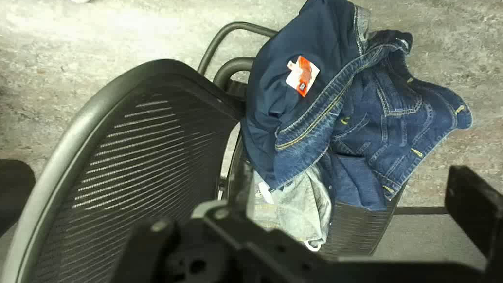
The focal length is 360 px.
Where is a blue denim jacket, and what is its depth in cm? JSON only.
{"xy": [298, 136], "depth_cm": 53.6}
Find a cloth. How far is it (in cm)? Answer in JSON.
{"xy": [296, 214], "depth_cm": 82.2}
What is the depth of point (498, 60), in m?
1.169
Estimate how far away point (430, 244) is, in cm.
139.5
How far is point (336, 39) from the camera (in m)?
0.523
